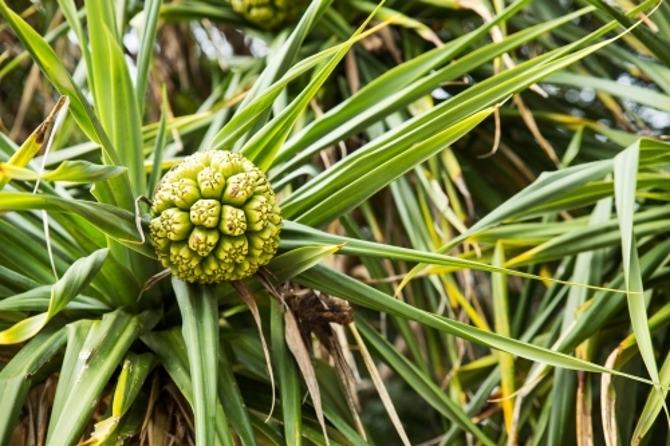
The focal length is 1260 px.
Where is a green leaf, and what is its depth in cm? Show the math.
Position in the image: (441, 322)
Endpoints: (299, 276), (655, 383)
Size in the image = √((655 - 299)² + (383 - 276)²) = 372 px
Real size ≈ 48.0 cm
Distance from the camera = focal length · real size / size in the image = 1260 · 48.0 / 372 = 162.6 cm
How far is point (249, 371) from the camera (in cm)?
191.6
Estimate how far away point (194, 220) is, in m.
1.563
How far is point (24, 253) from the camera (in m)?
1.743
